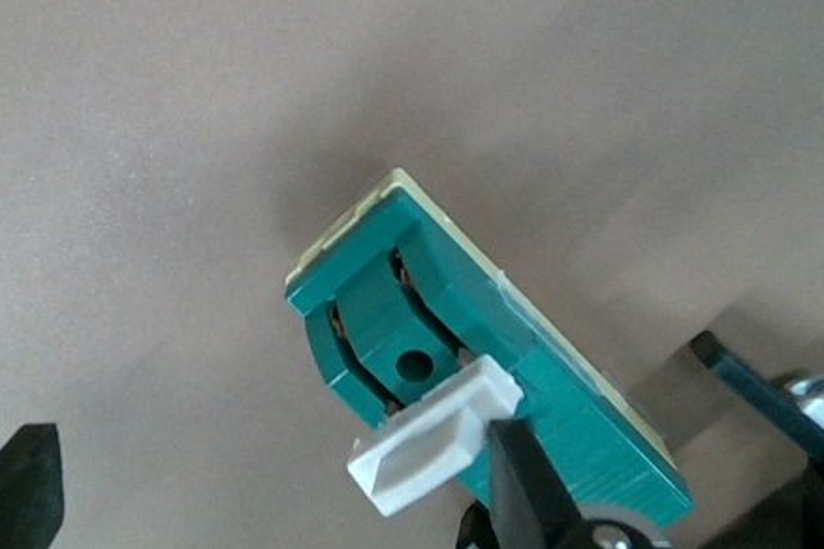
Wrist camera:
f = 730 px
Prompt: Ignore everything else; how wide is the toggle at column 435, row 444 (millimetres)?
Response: 18 millimetres.

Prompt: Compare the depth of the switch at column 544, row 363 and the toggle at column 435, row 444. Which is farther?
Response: The switch.

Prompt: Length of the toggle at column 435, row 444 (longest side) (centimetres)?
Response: 4.3 centimetres.

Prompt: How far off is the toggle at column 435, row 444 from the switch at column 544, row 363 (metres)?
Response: 0.044 metres.

